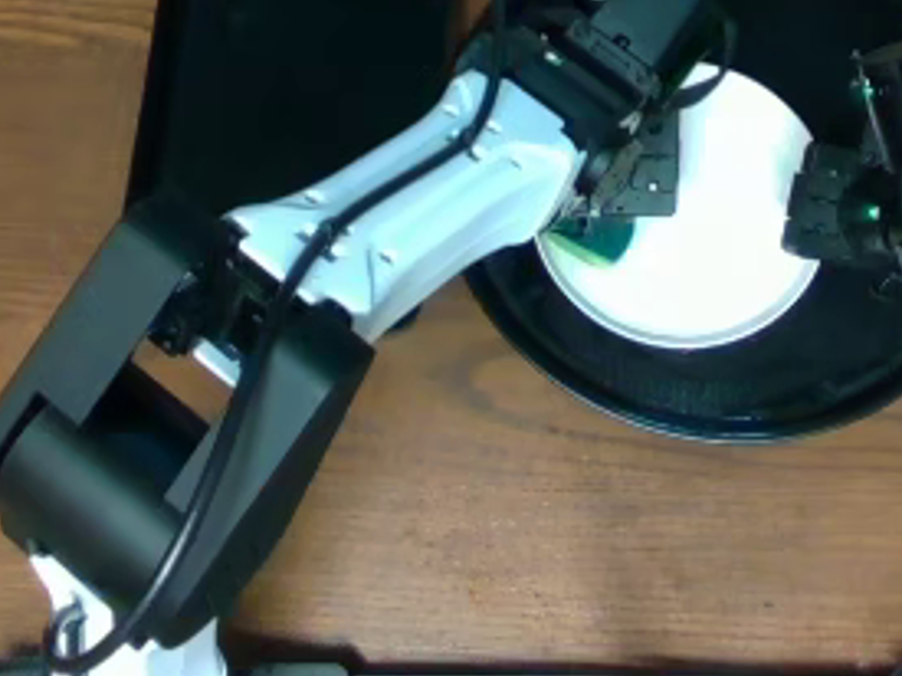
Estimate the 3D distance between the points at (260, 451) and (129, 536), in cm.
5.3
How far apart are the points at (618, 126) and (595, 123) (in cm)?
1.2
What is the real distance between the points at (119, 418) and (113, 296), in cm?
4.2
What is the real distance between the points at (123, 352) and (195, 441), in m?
0.041
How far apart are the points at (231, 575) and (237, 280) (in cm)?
9.6
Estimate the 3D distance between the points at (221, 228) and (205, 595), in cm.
11.7
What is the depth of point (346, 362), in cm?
46.0
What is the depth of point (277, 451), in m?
0.458
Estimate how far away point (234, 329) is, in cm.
50.1
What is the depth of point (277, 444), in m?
0.458
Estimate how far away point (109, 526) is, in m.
0.472
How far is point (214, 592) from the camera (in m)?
0.485
